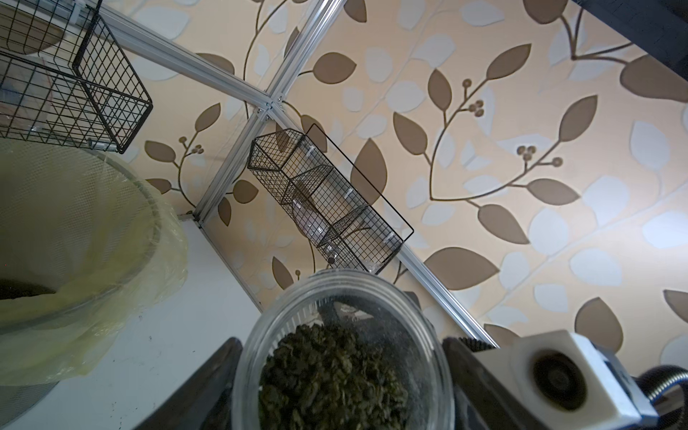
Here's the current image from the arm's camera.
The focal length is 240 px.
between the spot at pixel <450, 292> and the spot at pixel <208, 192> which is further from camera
the spot at pixel <208, 192>

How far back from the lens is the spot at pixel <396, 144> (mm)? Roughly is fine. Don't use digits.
five hundred fifty-nine millimetres

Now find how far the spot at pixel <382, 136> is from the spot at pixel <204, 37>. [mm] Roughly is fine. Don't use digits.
three hundred ninety-seven millimetres

